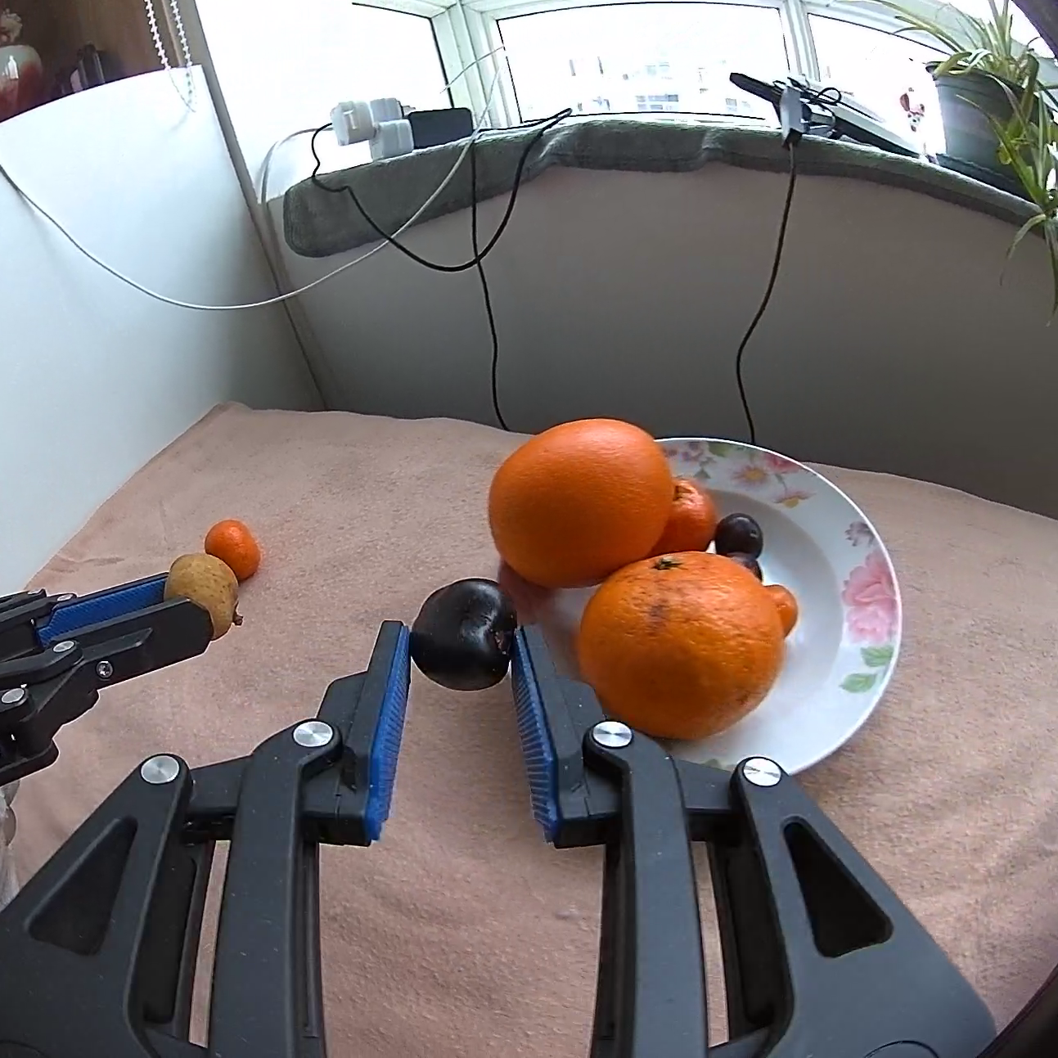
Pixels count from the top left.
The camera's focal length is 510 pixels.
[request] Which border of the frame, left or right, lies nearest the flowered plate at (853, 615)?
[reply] right
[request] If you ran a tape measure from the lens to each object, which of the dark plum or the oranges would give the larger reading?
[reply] the oranges
